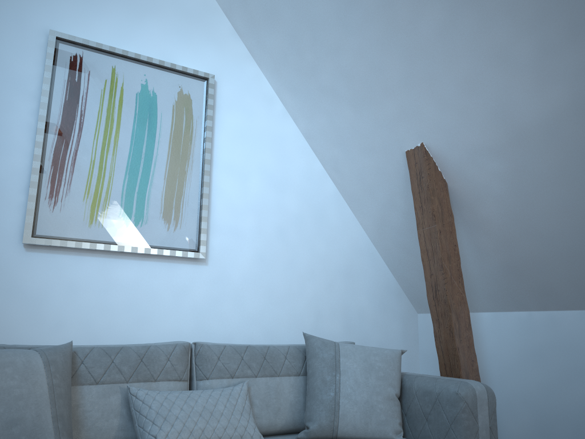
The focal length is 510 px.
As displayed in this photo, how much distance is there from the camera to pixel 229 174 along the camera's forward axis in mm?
3224

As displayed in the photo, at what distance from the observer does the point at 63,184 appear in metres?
2.67

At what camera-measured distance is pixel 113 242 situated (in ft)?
9.04

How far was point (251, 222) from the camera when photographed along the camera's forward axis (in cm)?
325

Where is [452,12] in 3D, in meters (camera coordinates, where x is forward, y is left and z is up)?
(2.33, -0.74, 0.95)

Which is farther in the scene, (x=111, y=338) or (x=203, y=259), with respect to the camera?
(x=203, y=259)

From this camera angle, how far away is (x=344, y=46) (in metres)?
2.87

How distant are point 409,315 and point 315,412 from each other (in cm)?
172

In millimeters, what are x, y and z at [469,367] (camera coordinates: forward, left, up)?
(2754, -961, -803)

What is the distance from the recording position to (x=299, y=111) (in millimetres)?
3453

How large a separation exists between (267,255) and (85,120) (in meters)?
1.33

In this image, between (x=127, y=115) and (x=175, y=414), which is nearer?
(x=175, y=414)

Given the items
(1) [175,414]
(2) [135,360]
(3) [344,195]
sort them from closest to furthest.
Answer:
1. (1) [175,414]
2. (2) [135,360]
3. (3) [344,195]

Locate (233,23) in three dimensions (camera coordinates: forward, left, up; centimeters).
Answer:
(340, 39, 132)

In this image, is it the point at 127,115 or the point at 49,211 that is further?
the point at 127,115

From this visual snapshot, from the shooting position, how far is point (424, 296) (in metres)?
3.67

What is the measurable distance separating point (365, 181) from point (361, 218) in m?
0.36

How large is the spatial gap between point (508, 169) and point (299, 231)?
1.38 m

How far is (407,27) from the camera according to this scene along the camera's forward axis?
253cm

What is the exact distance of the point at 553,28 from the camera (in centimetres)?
208

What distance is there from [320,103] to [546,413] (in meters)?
2.27

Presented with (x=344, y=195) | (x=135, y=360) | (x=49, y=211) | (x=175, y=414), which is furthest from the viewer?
(x=344, y=195)

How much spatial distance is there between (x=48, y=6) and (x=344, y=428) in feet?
8.88
